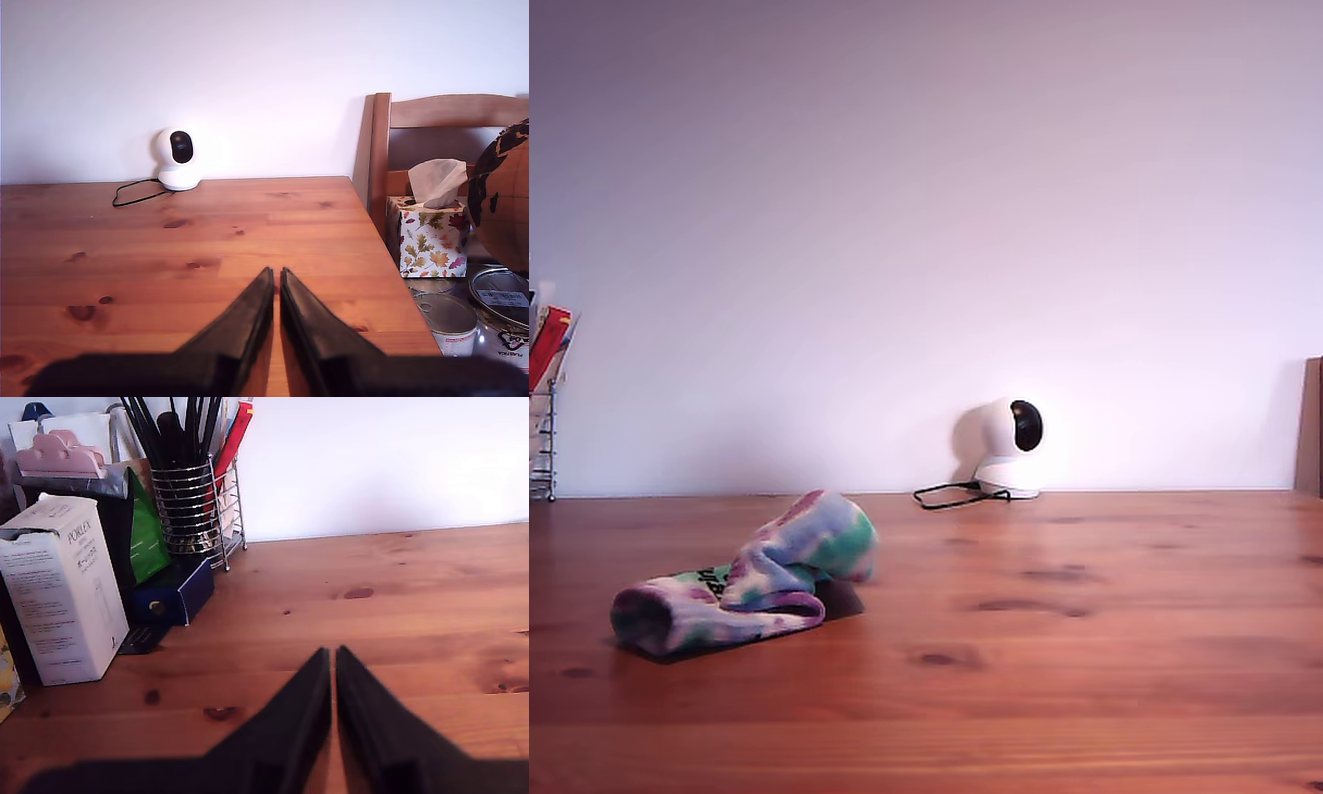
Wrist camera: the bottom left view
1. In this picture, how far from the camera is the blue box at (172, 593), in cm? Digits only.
56.0
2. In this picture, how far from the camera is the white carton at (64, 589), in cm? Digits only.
44.1
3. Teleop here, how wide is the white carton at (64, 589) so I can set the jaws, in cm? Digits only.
9.7
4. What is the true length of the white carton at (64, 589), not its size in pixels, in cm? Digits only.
17.8
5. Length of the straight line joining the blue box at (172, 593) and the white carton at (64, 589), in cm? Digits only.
13.3
